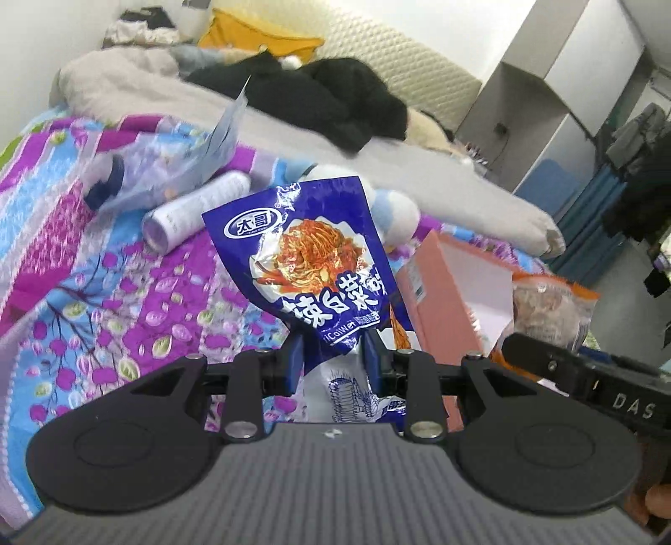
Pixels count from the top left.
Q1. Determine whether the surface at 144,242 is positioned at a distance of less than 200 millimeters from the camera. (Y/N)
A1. N

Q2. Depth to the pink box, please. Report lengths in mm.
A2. 419 millimeters

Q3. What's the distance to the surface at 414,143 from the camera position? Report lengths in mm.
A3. 1219 millimeters

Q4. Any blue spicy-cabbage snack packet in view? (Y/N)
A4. Y

